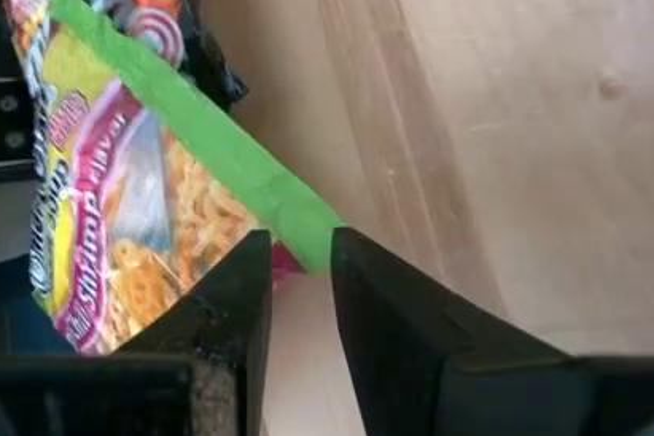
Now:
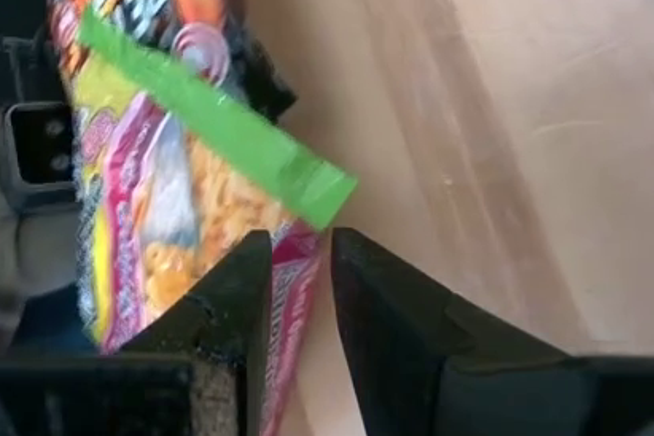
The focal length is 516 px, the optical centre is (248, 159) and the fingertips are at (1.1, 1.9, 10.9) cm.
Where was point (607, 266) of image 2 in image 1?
[530, 258]
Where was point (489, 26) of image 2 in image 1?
[433, 25]
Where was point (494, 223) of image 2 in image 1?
[431, 214]
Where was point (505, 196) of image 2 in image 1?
[442, 190]
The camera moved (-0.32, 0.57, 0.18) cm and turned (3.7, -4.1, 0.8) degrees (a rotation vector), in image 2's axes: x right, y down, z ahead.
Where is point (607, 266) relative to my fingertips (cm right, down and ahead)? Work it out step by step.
Match in image 1: (530, 258)
Lens distortion: small
Corrected for the turn = (530, 258) rotated by (-3.7, 4.1, -0.8) degrees = (586, 294)
Disparity in y = 294 - 266 = 28 px
Pixels from centre = 294 - 159 = 135 px
Depth = (focal length * move down - pixels from centre * move ahead) / disparity = (516 * 0.57 - 135 * 0.18) / 28 = (294.12 - 24.3) / 28 = 269.82 / 28 = 9.6 cm
Right of the camera = (x - centre x) * depth / focal length = (607 - 248) * 9.6 / 516 = 6.7 cm
Down from the camera = (y - centre y) * depth / focal length = (266 - 159) * 9.6 / 516 = 2.0 cm
Offset = (right, down, depth) - fingertips = (6.7, 2.0, 9.6) - (1.1, 1.9, 10.9) = (5.6, 0.1, -1.3) cm
Between the fingers? no
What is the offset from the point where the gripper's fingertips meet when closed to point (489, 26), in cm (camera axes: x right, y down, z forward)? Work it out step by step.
Match in image 1: (433, 25)
Lens distortion: small
Corrected for the turn = (433, 25) rotated by (-3.7, 4.1, -0.8) degrees = (471, 54)
Disparity in y = 54 - 26 = 28 px
Pixels from centre = 54 - 159 = -105 px
Depth = (focal length * move down - pixels from centre * move ahead) / disparity = (516 * 0.57 - (-105) * 0.18) / 28 = (294.12 - (-18.9)) / 28 = 313.02 / 28 = 11.2 cm
Right of the camera = (x - centre x) * depth / focal length = (489 - 248) * 11.2 / 516 = 5.2 cm
Down from the camera = (y - centre y) * depth / focal length = (26 - 159) * 11.2 / 516 = -2.9 cm
Offset = (right, down, depth) - fingertips = (5.2, -2.9, 11.2) - (1.1, 1.9, 10.9) = (4.1, -4.8, 0.3) cm
Between the fingers? no
